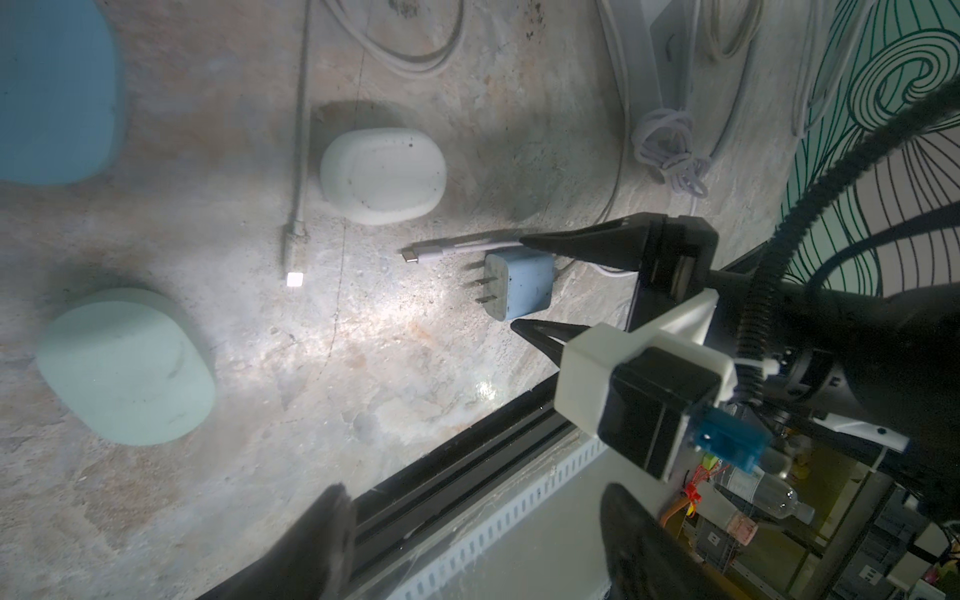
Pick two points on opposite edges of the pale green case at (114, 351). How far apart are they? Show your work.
Physical size ≈ 6.4 cm
Opposite edges: (83, 299), (168, 441)
Size in pixels = √((168 - 83)² + (441 - 299)²) = 165 px
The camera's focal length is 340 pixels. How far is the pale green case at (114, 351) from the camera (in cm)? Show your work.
Distance = focal length · physical size / size in pixels = 340 · 6.4 / 165 = 13.2 cm
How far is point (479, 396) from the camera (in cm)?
27.7
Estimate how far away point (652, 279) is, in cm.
17.7
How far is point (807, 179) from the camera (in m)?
0.55
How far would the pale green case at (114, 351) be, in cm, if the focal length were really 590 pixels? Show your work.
Distance = focal length · physical size / size in pixels = 590 · 6.4 / 165 = 22.9 cm
